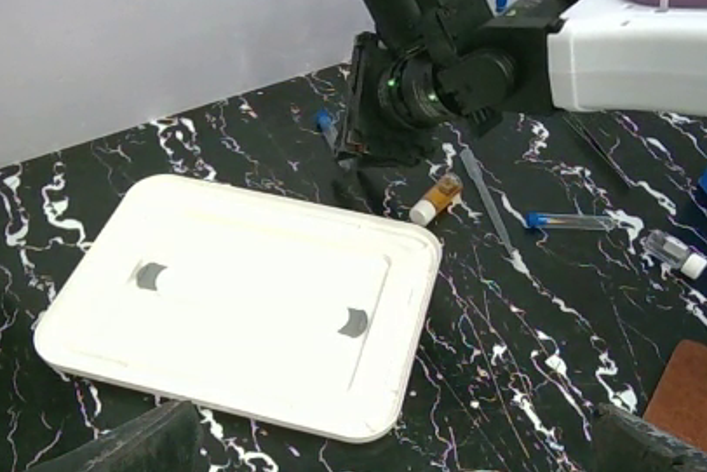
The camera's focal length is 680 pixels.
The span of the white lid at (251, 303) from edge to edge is 29.2 cm.
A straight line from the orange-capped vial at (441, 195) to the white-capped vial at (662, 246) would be 20.9 cm long.
